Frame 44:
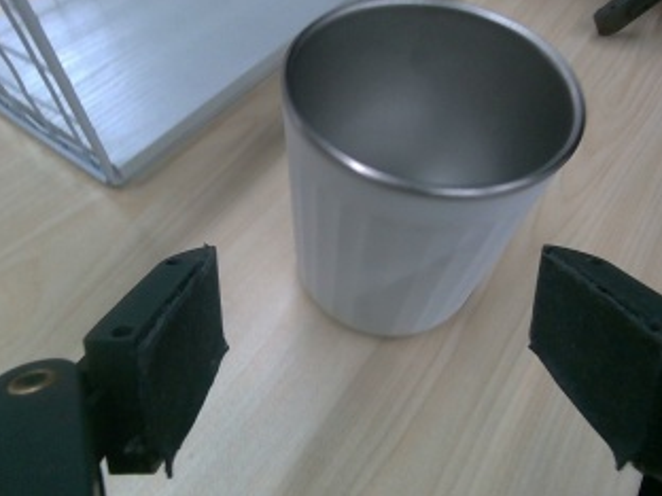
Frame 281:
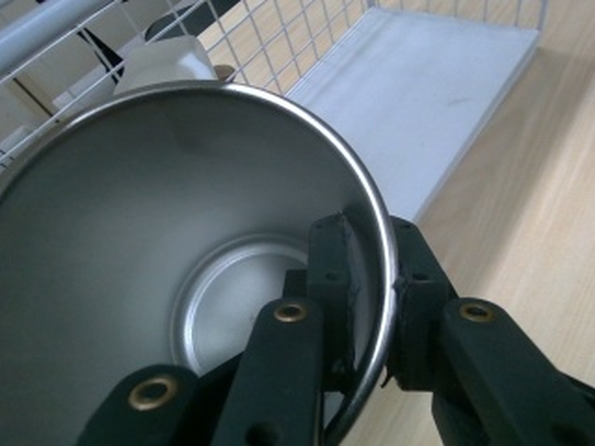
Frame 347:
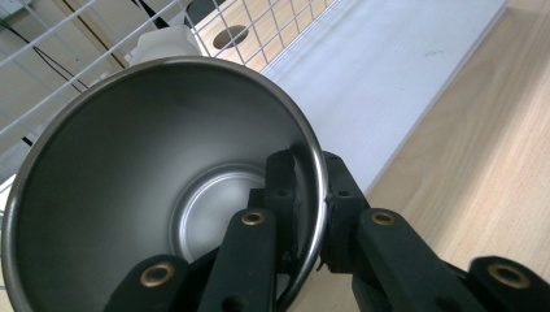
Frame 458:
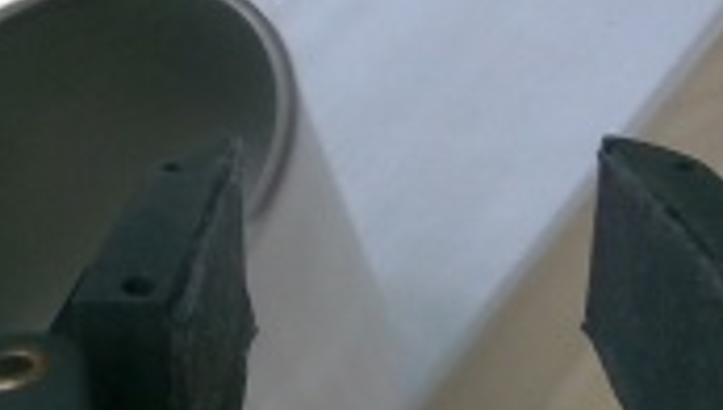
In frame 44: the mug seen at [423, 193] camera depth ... 4.4 in
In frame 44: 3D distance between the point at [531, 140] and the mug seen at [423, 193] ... 2.5 in
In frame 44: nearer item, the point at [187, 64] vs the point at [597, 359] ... the point at [597, 359]
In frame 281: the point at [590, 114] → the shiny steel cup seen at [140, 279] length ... 11.3 in
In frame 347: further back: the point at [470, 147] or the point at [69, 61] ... the point at [69, 61]
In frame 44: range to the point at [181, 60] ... 10.9 in
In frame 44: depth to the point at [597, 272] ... 3.3 in
